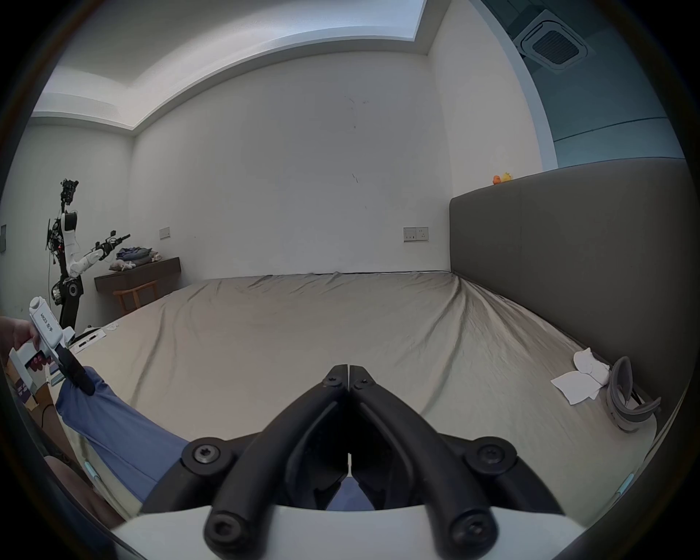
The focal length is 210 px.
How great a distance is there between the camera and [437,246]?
1346mm

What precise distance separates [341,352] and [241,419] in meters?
0.288

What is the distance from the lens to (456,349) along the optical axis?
18.20 inches

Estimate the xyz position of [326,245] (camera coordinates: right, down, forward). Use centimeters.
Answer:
(-15.8, -23.4, 138.6)

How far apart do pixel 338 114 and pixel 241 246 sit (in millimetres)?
1197

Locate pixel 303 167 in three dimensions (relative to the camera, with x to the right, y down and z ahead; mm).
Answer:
(-316, -773, 1257)

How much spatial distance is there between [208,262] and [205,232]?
25.4 cm

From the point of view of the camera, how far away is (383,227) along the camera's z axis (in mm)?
1339

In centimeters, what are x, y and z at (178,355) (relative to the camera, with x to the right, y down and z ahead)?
(-51.8, 22.6, 45.4)

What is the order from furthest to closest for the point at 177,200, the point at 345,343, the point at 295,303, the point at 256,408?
the point at 177,200 → the point at 295,303 → the point at 345,343 → the point at 256,408

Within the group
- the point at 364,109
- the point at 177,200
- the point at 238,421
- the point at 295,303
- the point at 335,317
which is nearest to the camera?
the point at 238,421

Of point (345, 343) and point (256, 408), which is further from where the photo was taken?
point (345, 343)

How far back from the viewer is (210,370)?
16.31 inches

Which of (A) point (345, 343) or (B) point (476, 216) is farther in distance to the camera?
(B) point (476, 216)

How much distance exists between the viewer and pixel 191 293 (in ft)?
3.606

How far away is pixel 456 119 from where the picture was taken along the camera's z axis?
0.954 metres

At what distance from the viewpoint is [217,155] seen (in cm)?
123.2

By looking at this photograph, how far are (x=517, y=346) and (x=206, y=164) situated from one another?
2.130m

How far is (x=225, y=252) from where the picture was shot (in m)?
1.425

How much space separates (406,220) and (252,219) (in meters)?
1.093

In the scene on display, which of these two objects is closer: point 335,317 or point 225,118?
point 335,317

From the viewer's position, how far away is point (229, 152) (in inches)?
48.38

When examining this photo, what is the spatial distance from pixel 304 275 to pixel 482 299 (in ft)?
3.582
